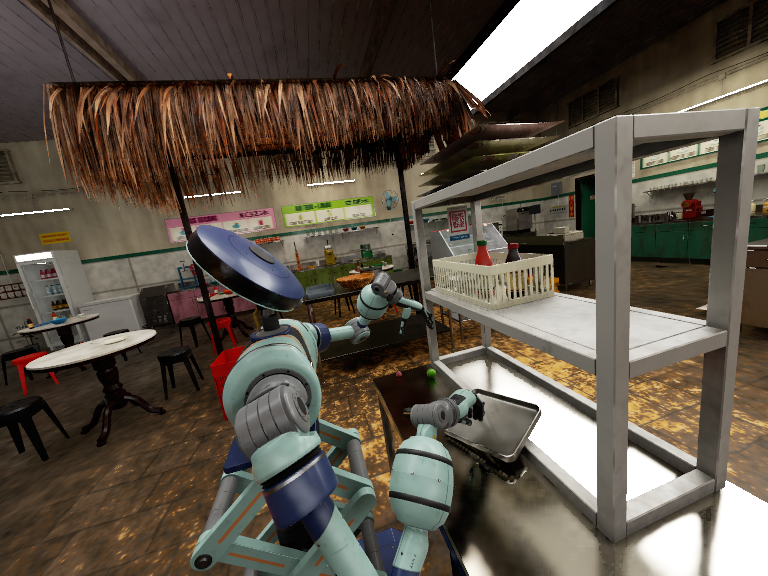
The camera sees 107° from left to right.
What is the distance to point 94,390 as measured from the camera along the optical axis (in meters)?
3.42

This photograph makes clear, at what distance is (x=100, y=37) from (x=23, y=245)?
5075 mm

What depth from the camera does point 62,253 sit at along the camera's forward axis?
221.33 inches

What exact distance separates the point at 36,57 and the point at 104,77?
65.6cm

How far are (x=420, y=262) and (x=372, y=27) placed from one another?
4.58m

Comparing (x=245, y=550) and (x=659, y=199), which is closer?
(x=245, y=550)

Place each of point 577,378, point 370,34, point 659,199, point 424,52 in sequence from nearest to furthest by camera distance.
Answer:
point 577,378, point 370,34, point 424,52, point 659,199

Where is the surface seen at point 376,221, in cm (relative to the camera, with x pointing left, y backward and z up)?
(20.0, -753.2, 177.4)

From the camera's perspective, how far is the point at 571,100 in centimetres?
734.5

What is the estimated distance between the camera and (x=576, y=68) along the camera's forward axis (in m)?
6.10

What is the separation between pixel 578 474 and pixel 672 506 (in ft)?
0.50

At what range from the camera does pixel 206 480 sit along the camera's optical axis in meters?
1.76

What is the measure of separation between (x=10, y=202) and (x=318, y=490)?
921.7 centimetres

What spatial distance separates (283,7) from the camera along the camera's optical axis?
135.18 inches

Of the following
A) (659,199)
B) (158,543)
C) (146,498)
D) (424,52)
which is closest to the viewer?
(158,543)

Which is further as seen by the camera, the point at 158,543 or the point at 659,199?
the point at 659,199

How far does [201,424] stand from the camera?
2369 mm

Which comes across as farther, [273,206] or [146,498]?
[273,206]

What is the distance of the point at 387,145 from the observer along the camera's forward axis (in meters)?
3.87

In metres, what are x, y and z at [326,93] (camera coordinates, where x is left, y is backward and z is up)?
(0.460, -2.258, 1.555)

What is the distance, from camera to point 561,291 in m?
4.64

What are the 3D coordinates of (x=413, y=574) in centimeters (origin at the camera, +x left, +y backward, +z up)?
(-4.7, -45.4, -46.1)

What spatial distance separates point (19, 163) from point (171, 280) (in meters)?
3.37
